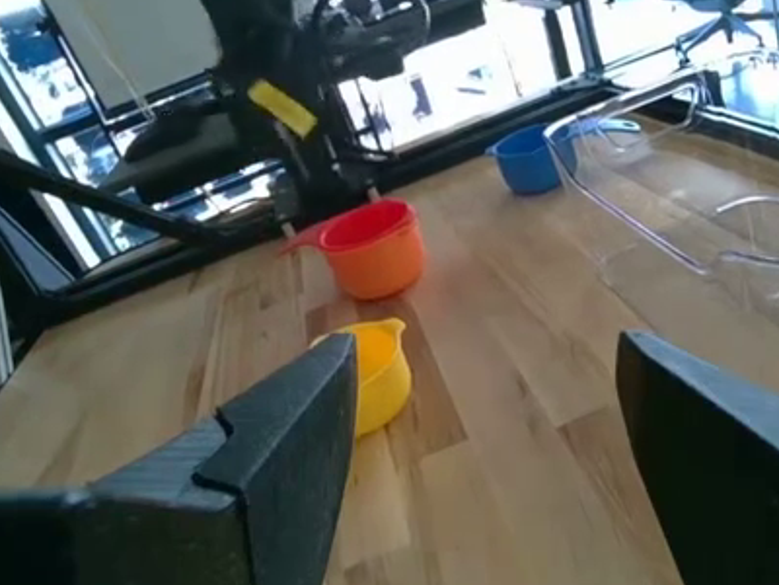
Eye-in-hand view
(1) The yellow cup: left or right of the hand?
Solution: Left
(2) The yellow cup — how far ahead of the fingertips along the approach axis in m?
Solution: Approx. 0.22 m
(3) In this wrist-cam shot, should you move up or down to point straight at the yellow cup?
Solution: Down
